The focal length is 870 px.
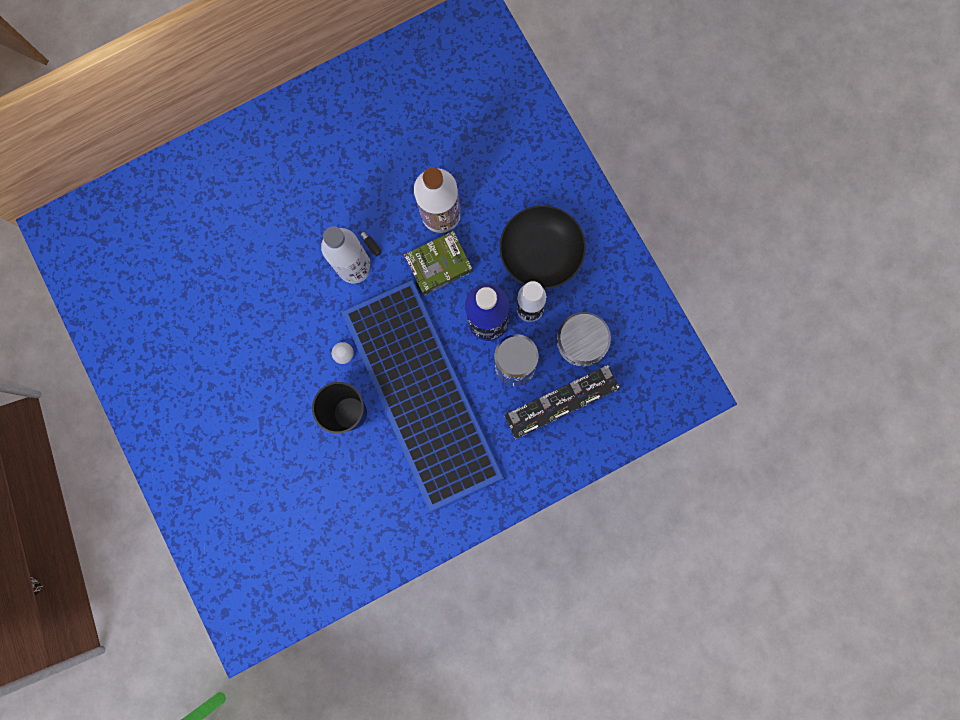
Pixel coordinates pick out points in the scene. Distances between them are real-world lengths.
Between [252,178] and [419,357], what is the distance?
1.397 feet

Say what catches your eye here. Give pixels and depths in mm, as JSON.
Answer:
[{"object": "box", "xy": [561, 401], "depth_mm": 1363}, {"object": "cup", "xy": [338, 408], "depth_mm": 1412}]

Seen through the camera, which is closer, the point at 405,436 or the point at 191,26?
the point at 191,26

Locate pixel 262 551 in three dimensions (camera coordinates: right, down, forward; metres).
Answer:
(-0.348, 0.307, 1.387)

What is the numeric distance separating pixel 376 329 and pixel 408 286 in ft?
0.291

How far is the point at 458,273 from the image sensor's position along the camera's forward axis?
141.4 cm

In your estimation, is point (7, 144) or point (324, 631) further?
point (324, 631)

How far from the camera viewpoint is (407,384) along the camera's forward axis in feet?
4.598

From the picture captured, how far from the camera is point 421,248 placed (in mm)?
1422

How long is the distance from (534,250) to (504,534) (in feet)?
2.846

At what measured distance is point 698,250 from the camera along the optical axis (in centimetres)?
215.2

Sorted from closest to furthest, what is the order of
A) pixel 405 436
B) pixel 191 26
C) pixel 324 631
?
pixel 191 26, pixel 405 436, pixel 324 631

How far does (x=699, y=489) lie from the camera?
207.0 cm

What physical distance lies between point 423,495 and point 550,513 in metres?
0.755

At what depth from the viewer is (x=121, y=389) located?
1430mm

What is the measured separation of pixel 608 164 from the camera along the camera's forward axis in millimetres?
2190

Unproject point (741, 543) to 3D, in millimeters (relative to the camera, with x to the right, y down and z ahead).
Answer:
(619, 434, 2050)

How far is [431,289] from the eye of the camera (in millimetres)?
1423
